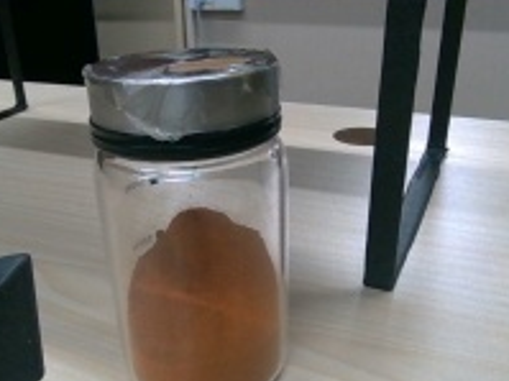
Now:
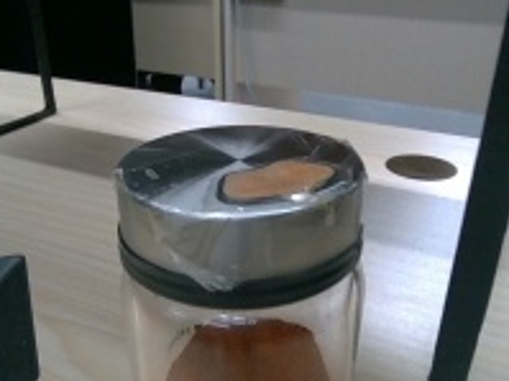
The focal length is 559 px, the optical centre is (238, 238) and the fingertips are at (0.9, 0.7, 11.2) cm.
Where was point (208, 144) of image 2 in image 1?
[157, 55]
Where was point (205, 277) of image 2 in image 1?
[157, 133]
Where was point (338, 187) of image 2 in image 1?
[255, 66]
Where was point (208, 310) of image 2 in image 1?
[162, 166]
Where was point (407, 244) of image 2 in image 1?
[349, 191]
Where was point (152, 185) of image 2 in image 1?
[114, 72]
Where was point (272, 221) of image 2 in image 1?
[203, 84]
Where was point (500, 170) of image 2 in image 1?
[399, 83]
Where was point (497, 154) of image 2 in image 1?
[395, 70]
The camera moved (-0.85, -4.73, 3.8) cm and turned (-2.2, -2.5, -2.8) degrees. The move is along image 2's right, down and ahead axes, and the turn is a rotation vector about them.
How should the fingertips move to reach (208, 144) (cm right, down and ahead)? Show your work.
In image 1: (157, 55)
Lens distortion: small
Corrected for the turn = (157, 55) rotated by (2.2, 2.5, 2.8) degrees = (190, 29)
Disparity in y = 29 − 144 = -115 px
Pixels from centre = 29 − 238 = -209 px
Depth = (focal length × move down − pixels from centre × move ahead) / disparity = (559 × (-4.73) − (-209) × 3.8) / (-115) = (-2644.07 − (-794.2)) / (-115) = -1849.87 / (-115) = 16.1 cm
Right of the camera = (x − centre x) × depth / focal length = (208 − 238) × 16.1 / 559 = -0.9 cm
Down from the camera = (y − centre y) × depth / focal length = (144 − 238) × 16.1 / 559 = -2.7 cm
From the fingertips = (right, down, depth) − fingertips = (-0.9, -2.7, 16.1) − (0.9, 0.7, 11.2) = (-1.8, -3.4, 4.9) cm
Between the fingers? no
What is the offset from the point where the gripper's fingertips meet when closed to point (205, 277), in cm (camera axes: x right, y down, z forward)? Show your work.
In image 1: (157, 133)
Lens distortion: small
Corrected for the turn = (157, 133) rotated by (2.2, 2.5, 2.8) degrees = (187, 108)
Disparity in y = 108 − 277 = -169 px
Pixels from centre = 108 − 238 = -130 px
Depth = (focal length × move down − pixels from centre × move ahead) / disparity = (559 × (-4.73) − (-130) × 3.8) / (-169) = (-2644.07 − (-494)) / (-169) = -2150.07 / (-169) = 12.7 cm
Right of the camera = (x − centre x) × depth / focal length = (205 − 238) × 12.7 / 559 = -0.7 cm
Down from the camera = (y − centre y) × depth / focal length = (277 − 238) × 12.7 / 559 = 0.9 cm
From the fingertips = (right, down, depth) − fingertips = (-0.7, 0.9, 12.7) − (0.9, 0.7, 11.2) = (-1.6, 0.2, 1.5) cm
Between the fingers? maybe
